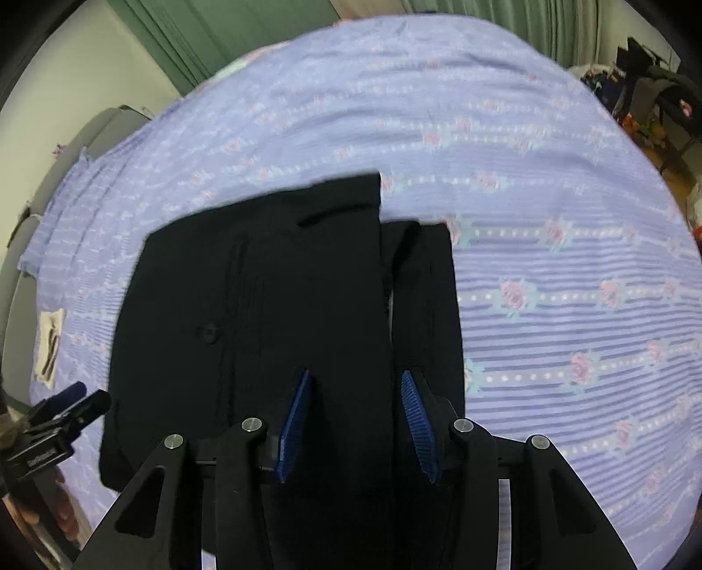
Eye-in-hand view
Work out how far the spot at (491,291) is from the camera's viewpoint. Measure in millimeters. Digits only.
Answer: 155
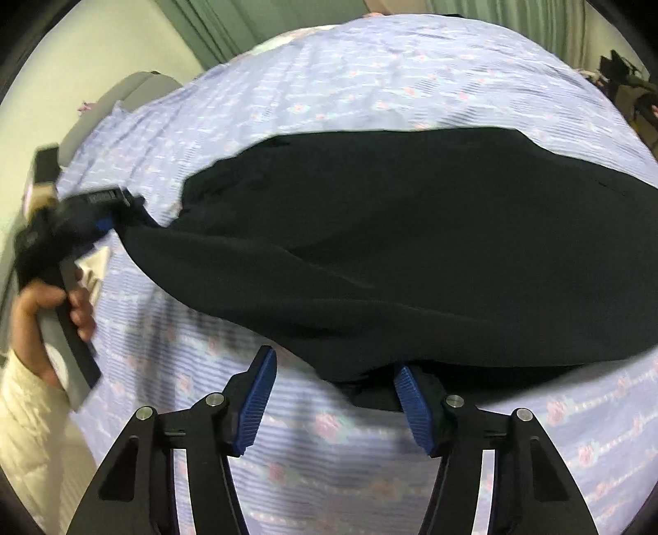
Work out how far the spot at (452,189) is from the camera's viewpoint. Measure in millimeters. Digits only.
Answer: 180
